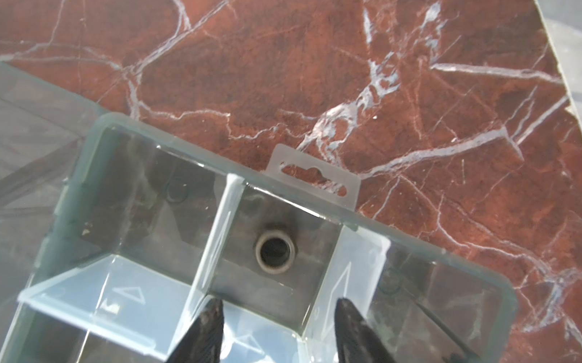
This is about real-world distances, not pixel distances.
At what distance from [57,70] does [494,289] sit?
26.5cm

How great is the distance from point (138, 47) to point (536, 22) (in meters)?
0.257

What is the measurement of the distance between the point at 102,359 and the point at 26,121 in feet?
0.487

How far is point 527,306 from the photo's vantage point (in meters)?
0.165

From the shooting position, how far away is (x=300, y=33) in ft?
0.509

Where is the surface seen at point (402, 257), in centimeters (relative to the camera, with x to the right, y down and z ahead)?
(6.9, 4.4, 16.0)

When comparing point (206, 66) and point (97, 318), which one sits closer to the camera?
point (97, 318)

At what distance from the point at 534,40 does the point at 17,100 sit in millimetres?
334

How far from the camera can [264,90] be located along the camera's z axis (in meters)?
0.154

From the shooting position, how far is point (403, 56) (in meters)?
0.159

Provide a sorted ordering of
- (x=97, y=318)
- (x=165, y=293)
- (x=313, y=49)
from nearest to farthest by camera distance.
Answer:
(x=97, y=318)
(x=165, y=293)
(x=313, y=49)

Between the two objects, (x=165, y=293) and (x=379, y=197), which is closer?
(x=165, y=293)

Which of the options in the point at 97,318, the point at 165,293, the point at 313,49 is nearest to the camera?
the point at 97,318

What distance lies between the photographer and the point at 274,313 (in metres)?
0.154

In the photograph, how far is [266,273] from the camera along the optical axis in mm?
154

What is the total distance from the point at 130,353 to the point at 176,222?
0.081 metres

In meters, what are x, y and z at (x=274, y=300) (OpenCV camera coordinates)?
(-0.011, 0.068, 0.154)

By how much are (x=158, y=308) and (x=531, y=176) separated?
23.0 cm

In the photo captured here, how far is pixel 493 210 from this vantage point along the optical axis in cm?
16.4

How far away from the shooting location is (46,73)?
0.145m

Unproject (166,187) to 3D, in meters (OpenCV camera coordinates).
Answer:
(-0.078, 0.003, 0.150)

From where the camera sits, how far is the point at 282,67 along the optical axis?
0.507 ft

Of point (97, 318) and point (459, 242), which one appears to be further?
point (459, 242)
